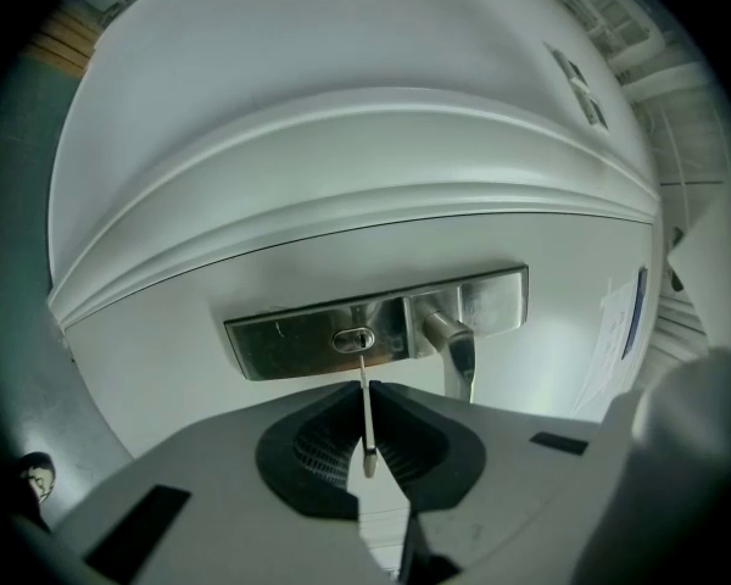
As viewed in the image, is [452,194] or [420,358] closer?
[452,194]

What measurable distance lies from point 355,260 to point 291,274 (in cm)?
5.7

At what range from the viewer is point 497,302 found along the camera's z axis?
0.164 m

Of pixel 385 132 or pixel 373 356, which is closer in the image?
pixel 385 132

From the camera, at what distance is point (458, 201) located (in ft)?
0.493

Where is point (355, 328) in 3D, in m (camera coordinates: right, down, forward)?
(-0.009, 0.031, 0.158)

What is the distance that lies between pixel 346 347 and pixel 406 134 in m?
0.189

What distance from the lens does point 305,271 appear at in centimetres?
15.3

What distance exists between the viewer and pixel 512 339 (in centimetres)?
19.0

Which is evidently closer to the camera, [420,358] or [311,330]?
[311,330]

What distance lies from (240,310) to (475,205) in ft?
0.808

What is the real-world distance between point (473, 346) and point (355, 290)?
10.4 centimetres

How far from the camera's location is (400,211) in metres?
0.149

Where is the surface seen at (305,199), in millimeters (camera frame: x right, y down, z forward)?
(-49, -76, 136)

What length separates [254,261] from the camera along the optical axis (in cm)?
14.7

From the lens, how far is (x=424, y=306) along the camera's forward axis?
15.6 cm

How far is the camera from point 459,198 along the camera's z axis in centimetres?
14.9

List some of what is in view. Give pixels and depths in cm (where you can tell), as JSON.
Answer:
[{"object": "lever handle", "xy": [457, 360], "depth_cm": 11.8}, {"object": "steel lock plate", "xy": [288, 345], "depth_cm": 15.6}, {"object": "key", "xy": [364, 416]}, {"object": "keyhole", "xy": [353, 340], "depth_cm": 15.9}]
